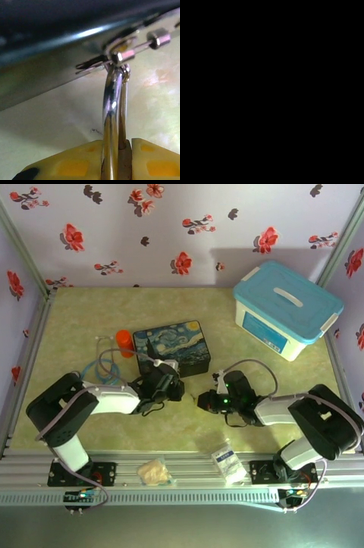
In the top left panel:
gripper translation to the padlock near (113,107): Left: 0 centimetres, up: 4 centimetres, back: 2 centimetres
